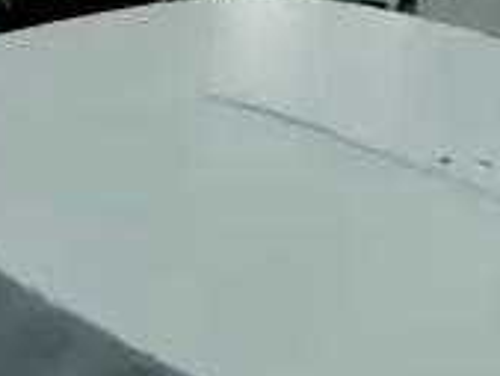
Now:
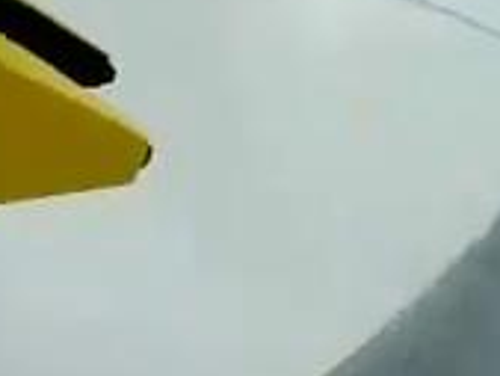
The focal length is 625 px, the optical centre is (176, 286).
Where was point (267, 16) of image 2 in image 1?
[47, 144]
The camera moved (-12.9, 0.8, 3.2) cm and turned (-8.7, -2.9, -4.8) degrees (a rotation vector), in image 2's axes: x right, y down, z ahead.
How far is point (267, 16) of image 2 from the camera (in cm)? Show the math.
In image 1: (47, 144)
Lens distortion: too large to triangulate
Estimated depth ≈ 41.5 cm
